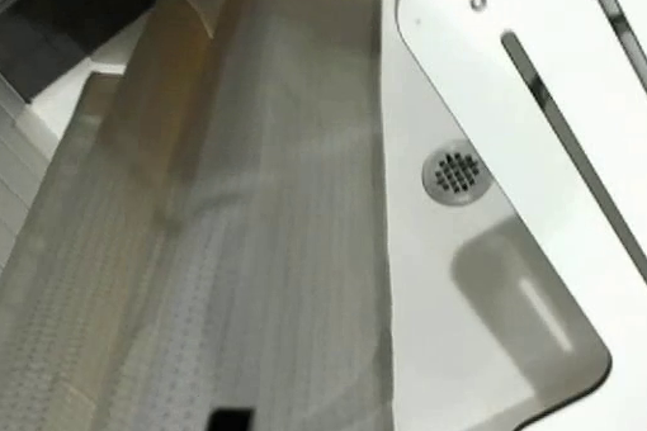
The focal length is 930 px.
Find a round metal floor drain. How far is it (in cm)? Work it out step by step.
Position in the image: (457, 179)
Edges: (440, 147), (468, 203)
Size in the image = √((468 − 440)² + (203 − 147)²) = 63 px
Actual size ≈ 10.2 cm
Depth = focal length × actual size / size in the image = 930 × 10.2 / 63 = 150.6 cm
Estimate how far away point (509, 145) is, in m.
0.925
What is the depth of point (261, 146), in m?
0.583
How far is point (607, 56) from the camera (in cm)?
87.3
